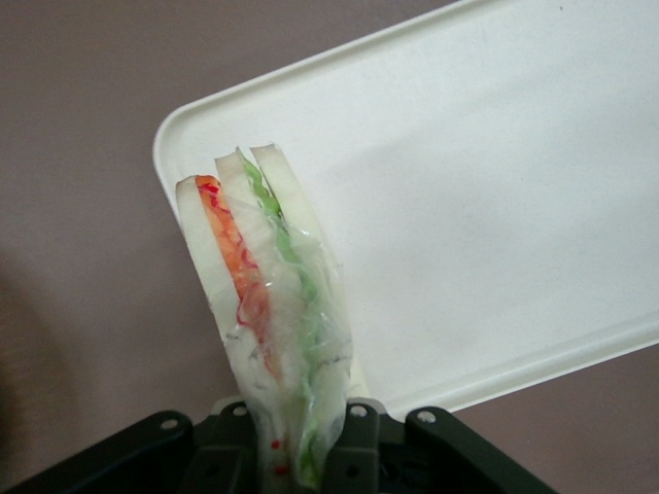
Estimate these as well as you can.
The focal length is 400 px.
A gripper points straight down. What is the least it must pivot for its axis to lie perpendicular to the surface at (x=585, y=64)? Roughly 1°
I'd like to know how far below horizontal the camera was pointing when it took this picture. Roughly 81°
